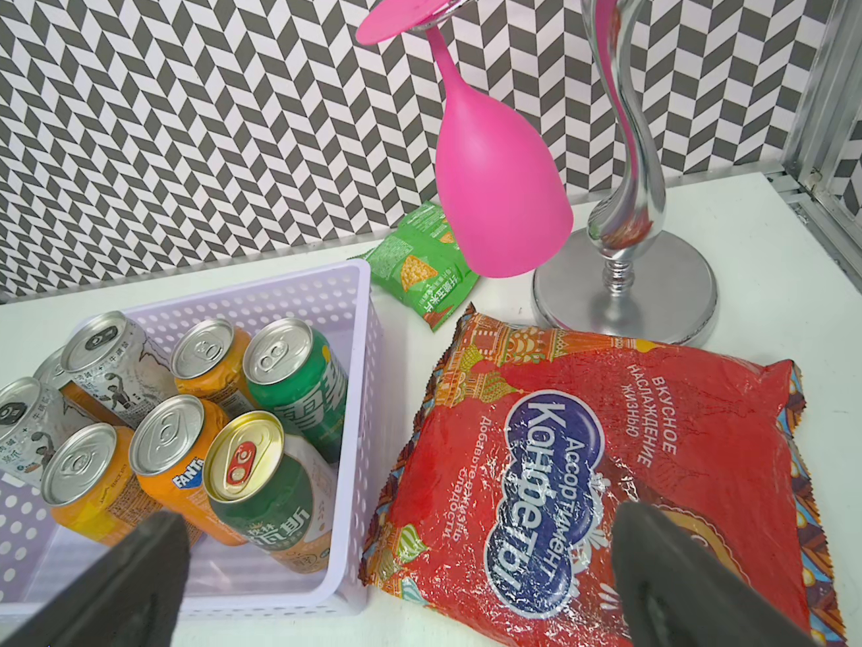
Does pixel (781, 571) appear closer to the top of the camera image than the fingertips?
No.
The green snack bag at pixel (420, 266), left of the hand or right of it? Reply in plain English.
For alignment with the green snack bag at pixel (420, 266), the direction of travel is right.
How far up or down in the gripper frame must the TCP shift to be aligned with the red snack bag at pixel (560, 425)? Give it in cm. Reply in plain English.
The gripper's vertical error to the red snack bag at pixel (560, 425), expressed in its own frame, is 13 centimetres down.
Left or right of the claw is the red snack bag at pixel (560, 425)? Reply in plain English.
The side of the gripper that the red snack bag at pixel (560, 425) is on is the right.
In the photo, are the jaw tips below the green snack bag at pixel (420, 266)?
Yes.
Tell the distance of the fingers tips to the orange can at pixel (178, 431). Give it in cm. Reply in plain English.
The gap between the jaw tips and the orange can at pixel (178, 431) is about 25 centimetres.
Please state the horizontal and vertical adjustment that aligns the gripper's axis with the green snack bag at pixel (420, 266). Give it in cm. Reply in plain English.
Aligning the claw with the green snack bag at pixel (420, 266) in the gripper's own frame takes 5 centimetres to the right and 11 centimetres down.
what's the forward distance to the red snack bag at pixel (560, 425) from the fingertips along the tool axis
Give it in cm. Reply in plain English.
The along-axis distance from the fingertips to the red snack bag at pixel (560, 425) works out to 16 centimetres.
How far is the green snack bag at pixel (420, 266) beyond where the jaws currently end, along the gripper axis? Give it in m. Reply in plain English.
Depth-wise, along the approach, the green snack bag at pixel (420, 266) lies in front of the fingers by 0.35 metres.
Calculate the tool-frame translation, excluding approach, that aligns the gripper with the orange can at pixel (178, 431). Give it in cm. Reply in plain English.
The alignment correction needed for the orange can at pixel (178, 431) in the tool frame is 13 centimetres to the left and 13 centimetres down.
